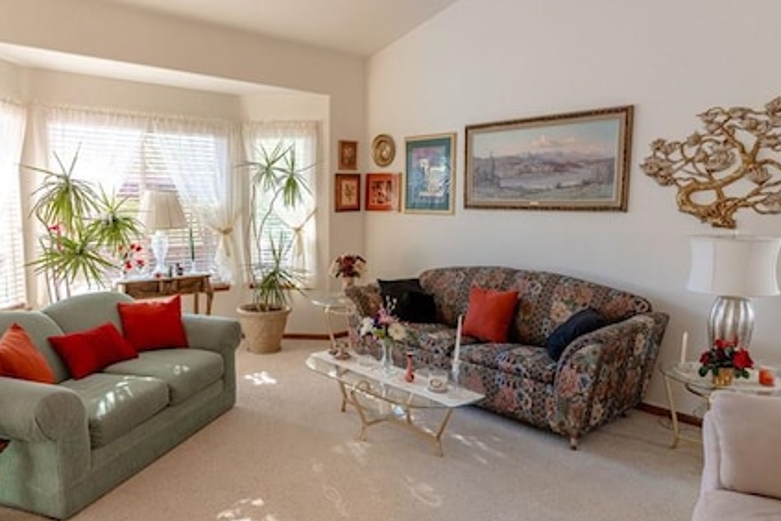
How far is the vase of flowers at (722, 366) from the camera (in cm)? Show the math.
Edges: (698, 362), (753, 362)
Real span ≈ 29.5 cm
Apparent span = 753 − 698 = 55 px
Focal length ≈ 570 px
Distance from the camera = focal length × real span / apparent span = 570 × 29.5 / 55 = 305.7 cm
